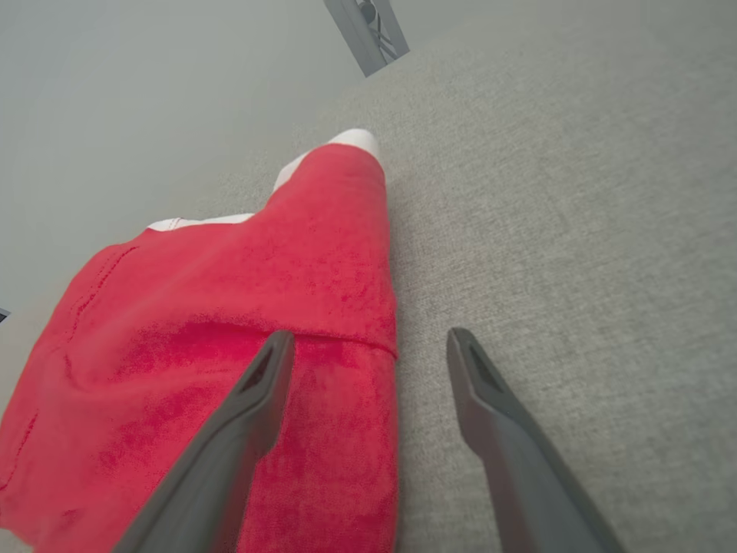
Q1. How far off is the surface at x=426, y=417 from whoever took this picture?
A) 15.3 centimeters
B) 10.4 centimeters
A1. B

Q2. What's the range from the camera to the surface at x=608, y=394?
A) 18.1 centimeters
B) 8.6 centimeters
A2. B

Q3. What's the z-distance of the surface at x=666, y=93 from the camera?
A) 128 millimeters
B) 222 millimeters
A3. A

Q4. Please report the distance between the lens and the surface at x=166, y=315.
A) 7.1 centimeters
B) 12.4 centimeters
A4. B

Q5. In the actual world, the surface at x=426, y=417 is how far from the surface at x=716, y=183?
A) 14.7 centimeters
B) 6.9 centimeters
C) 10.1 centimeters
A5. C

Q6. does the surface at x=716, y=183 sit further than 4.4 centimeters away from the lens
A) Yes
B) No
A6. A

